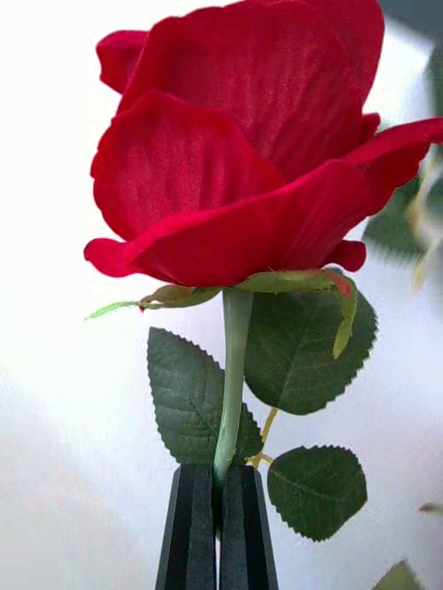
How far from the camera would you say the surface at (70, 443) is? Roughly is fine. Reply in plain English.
The depth is 7 inches.

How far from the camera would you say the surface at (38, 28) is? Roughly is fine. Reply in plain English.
The depth is 8 inches.

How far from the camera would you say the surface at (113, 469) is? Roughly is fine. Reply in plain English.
The depth is 7 inches.

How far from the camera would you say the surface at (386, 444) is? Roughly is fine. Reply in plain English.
The depth is 7 inches.

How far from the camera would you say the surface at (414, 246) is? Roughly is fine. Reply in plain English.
The depth is 8 inches.

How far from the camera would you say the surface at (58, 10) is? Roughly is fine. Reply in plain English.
The depth is 8 inches.

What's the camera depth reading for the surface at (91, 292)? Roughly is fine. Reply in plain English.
Looks like 7 inches.

